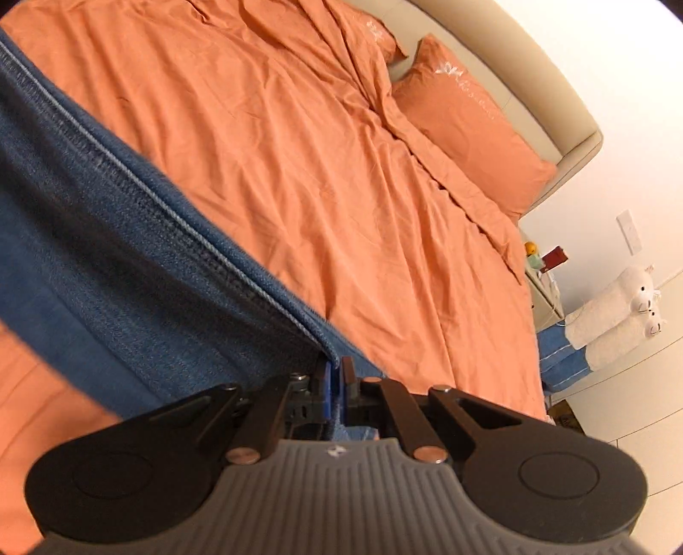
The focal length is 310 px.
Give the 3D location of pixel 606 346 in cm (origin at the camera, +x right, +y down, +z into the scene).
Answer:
(135.9, 30.4, 115.9)

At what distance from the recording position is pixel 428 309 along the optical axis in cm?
44.7

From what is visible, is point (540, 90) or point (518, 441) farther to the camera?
point (540, 90)

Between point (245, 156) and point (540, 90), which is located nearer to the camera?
point (245, 156)

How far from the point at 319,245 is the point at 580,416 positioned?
2.00 m

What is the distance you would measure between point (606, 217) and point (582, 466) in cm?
175.9

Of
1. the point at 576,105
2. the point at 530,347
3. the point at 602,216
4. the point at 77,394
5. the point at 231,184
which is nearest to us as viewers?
the point at 77,394

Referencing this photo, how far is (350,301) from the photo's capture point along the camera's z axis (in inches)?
14.70

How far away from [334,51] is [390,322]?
0.73 meters

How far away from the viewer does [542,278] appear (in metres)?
1.25

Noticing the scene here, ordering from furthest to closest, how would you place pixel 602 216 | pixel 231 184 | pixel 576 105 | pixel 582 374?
pixel 582 374 → pixel 602 216 → pixel 576 105 → pixel 231 184

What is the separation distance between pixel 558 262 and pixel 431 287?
3.825 feet

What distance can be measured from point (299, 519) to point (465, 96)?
1.08 metres

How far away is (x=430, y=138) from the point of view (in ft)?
2.78

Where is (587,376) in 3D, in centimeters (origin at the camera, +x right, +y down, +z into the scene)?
(154.7, 55.8, 146.9)

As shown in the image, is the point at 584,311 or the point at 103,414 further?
the point at 584,311

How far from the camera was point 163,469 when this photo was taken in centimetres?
4.7

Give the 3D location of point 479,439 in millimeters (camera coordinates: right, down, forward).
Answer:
(31, 33, 59)

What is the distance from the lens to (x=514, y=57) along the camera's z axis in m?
0.81

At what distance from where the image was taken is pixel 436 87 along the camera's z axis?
2.656 ft

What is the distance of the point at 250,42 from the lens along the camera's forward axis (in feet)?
1.90

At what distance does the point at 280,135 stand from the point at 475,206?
0.59 m

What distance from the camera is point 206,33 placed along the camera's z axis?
1.661ft
